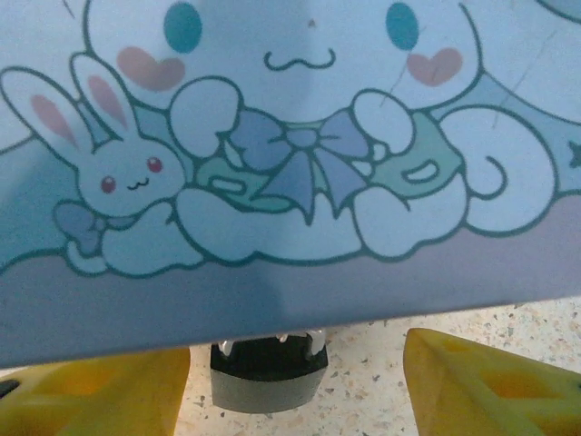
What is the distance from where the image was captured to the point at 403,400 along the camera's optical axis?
12.3 centimetres

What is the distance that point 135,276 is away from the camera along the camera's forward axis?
0.155 feet

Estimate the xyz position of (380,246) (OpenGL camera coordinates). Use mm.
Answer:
(13, -4, -52)

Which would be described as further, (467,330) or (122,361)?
(467,330)

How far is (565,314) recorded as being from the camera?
13.4 cm

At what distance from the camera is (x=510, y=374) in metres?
0.069

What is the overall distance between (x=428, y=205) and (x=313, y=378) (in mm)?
66

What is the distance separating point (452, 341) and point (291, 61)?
69 millimetres

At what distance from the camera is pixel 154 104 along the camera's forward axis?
5.0 centimetres

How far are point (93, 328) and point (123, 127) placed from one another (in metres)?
0.027

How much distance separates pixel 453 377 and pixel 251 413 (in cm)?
6.7

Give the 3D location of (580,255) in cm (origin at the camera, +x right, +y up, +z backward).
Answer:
(4.6, -0.6, -5.6)

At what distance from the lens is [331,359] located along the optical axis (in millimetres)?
122

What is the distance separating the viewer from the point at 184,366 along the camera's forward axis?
90mm

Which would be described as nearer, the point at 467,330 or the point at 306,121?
the point at 306,121

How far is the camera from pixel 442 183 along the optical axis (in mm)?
54

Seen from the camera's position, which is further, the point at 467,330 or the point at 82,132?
the point at 467,330

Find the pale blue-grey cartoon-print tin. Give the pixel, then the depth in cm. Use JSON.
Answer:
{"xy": [290, 182], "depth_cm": 5.1}
